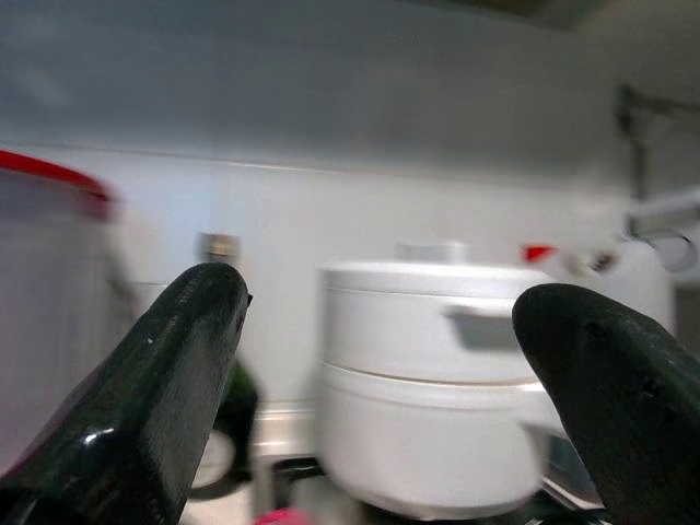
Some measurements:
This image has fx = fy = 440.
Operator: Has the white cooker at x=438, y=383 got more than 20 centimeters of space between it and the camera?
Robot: Yes
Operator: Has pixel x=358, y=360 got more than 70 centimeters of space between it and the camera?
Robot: No
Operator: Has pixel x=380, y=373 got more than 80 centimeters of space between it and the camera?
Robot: No
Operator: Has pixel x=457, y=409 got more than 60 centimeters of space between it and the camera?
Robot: No
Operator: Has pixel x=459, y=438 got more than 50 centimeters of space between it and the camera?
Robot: No
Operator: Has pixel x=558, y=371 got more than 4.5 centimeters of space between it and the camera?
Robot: Yes
